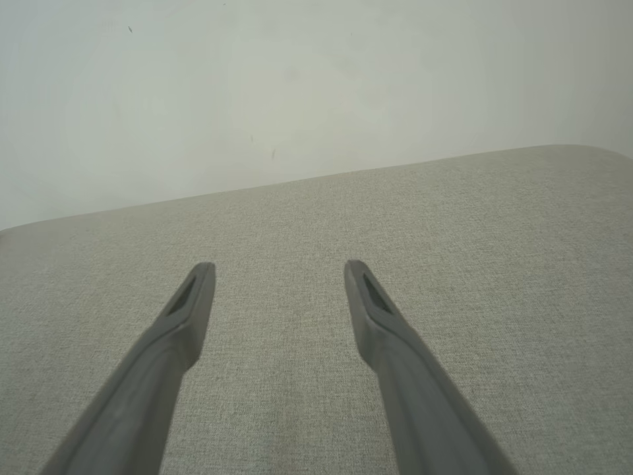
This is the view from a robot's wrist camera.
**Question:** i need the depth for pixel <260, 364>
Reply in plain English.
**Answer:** The camera is 212mm from pixel <260, 364>.

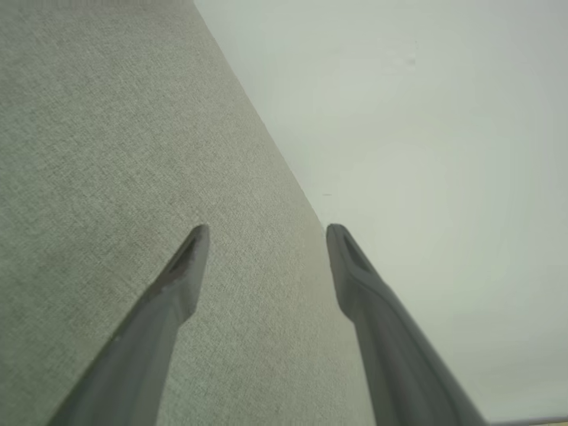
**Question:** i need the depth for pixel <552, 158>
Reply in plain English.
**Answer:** The camera is 592mm from pixel <552, 158>.

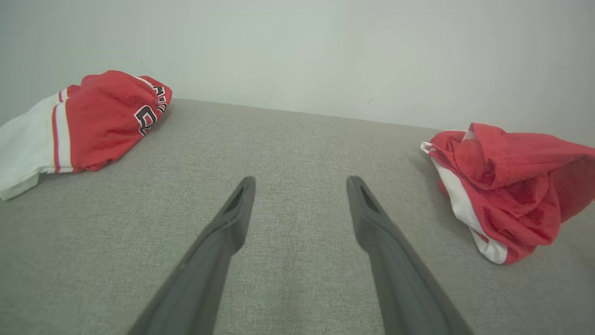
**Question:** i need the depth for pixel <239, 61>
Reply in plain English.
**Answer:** The camera is 578mm from pixel <239, 61>.

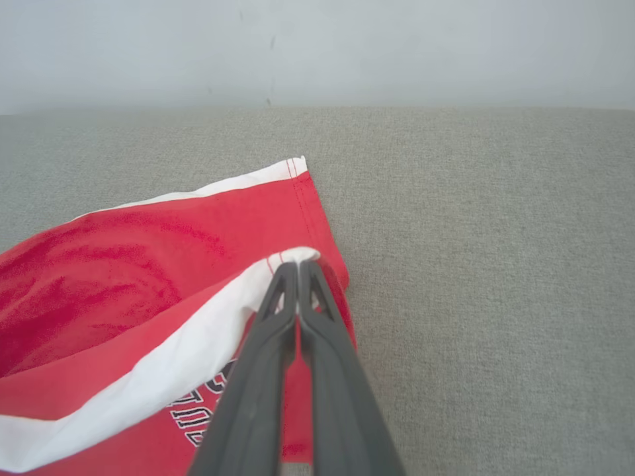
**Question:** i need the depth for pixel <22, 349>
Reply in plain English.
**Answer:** The camera is 218mm from pixel <22, 349>.

